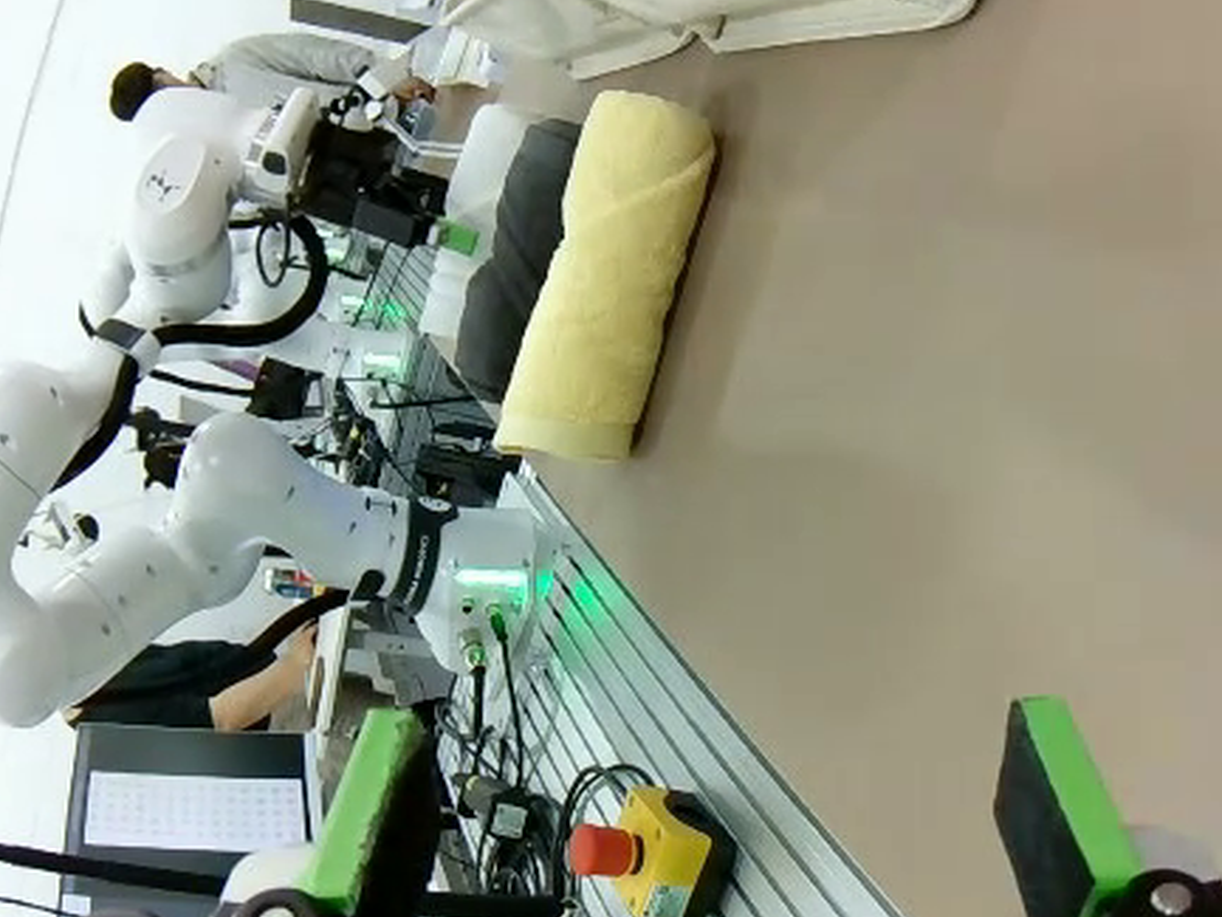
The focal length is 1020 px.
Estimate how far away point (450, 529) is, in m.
1.076
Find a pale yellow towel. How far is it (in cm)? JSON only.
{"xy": [602, 275], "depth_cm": 55.8}
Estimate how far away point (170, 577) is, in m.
0.864
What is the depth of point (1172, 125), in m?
0.302
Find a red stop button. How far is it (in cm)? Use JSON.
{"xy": [622, 839], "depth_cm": 67.2}
